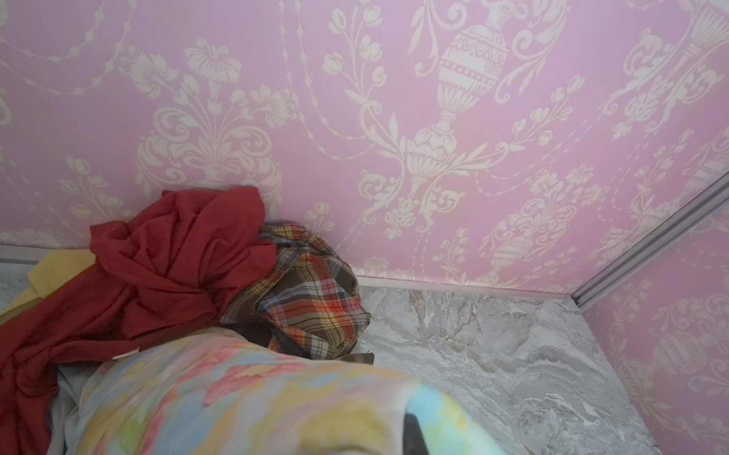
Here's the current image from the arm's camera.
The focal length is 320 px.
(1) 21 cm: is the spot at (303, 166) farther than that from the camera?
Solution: yes
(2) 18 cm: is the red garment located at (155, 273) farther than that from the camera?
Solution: yes
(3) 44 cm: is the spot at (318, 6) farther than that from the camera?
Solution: no
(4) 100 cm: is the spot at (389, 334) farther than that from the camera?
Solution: no
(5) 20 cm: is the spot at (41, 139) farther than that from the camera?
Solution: yes
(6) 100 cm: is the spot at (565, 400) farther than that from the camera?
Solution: no
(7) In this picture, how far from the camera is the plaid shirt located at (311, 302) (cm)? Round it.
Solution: 42 cm
